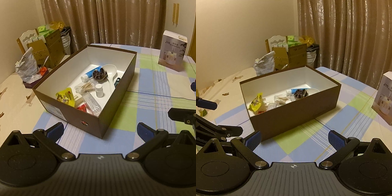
1. Give the range difference of the blue-and-white tube at (x=87, y=74) relative to the checked tablecloth at (x=155, y=93). Roughly is fine.
Something like 3 in.
2. In the actual world, the yellow snack pouch at (x=65, y=98) is how far from the blue-and-white tube at (x=87, y=74)? Roughly is fine.
I get 7 in.
3. Let me know the depth of the surface at (x=89, y=58). Roughly is fine.
22 in, roughly.
4. Please tell me the depth of the white plastic rice spoon at (x=110, y=72) as seen from the camera. Roughly is fine.
The camera is 20 in from the white plastic rice spoon at (x=110, y=72).
5. Figure out whether the surface at (x=17, y=31) or the surface at (x=186, y=92) is nearer the camera.
The surface at (x=186, y=92) is closer.
